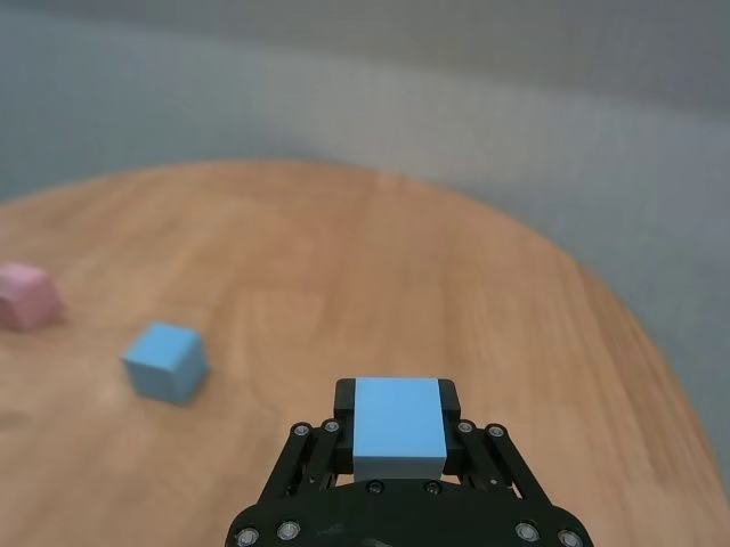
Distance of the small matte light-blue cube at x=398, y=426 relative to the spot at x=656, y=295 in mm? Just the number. 445
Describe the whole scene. A black gripper holds a light-blue cube over a wooden tabletop with a curved edge. Another blue cube rests on the table to the left, with a pink block further left, partly cut off by the edge of the photo. Beyond the table is a plain grey-blue surface.
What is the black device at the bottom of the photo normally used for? It is a gripper, normally used for grasping and holding objects.
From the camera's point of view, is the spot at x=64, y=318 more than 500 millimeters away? no
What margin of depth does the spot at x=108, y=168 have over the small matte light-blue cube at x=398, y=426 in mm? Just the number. 586
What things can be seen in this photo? A black gripper, two blue cubes, a pink block and a round-edged wooden tabletop are in view, with a plain grey-blue surface beyond.
